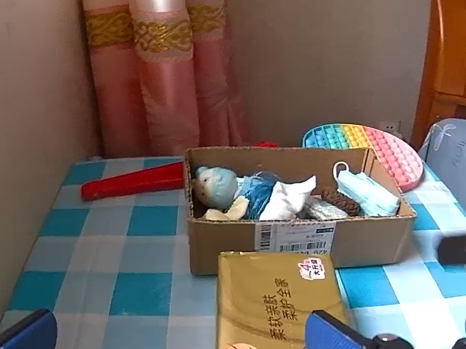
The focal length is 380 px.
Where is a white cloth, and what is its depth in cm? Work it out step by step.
Pixel: (289, 196)
Edges: (272, 191), (304, 206)
Size in pixels = sqrt((304 - 272)**2 + (206 - 191)**2) = 35 px
Real size ~ 3.6 cm
Depth = focal length * real size / size in pixels = 380 * 3.6 / 35 = 39.1 cm
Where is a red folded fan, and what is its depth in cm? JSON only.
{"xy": [132, 183], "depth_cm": 49.0}
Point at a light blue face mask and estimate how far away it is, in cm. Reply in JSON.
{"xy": [366, 191], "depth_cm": 37.3}
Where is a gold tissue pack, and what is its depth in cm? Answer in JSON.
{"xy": [268, 320], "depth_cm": 25.0}
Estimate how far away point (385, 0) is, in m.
0.917
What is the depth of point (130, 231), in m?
0.434
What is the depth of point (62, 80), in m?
0.512
